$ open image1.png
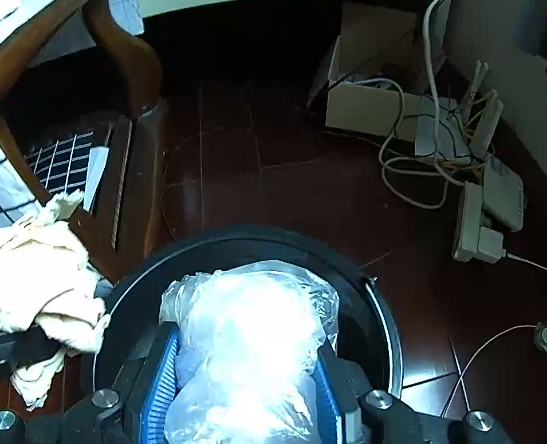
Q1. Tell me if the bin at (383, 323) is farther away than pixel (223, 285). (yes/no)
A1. Yes

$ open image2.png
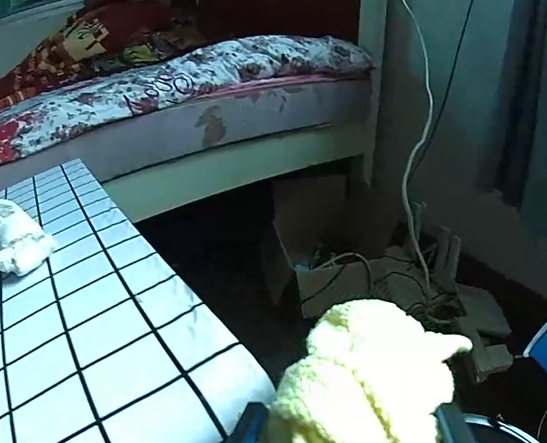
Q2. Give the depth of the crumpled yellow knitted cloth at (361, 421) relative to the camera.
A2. 8.4 cm

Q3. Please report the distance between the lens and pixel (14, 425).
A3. 14.7 cm

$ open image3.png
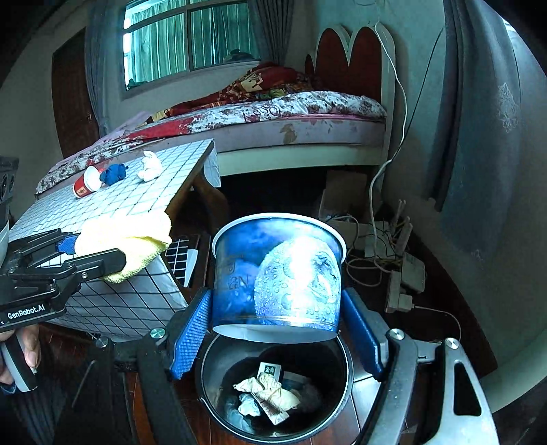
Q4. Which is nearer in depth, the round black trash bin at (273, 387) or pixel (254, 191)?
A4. The round black trash bin at (273, 387)

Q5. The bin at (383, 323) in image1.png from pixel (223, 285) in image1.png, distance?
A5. 17.3 cm

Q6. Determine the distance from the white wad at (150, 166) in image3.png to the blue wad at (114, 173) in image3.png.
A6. 15.4 cm

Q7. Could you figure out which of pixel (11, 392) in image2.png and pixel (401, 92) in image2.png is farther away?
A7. Pixel (401, 92) in image2.png

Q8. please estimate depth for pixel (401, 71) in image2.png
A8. 90.5 cm

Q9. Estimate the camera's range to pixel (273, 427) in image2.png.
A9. 9.2 cm

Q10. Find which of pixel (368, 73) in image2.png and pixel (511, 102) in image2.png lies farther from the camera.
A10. Pixel (368, 73) in image2.png

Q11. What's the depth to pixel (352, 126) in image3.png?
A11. 69.8 cm

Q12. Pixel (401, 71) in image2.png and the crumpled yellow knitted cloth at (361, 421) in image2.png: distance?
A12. 96.2 cm

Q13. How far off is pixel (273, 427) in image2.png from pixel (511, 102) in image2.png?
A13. 64.9 cm

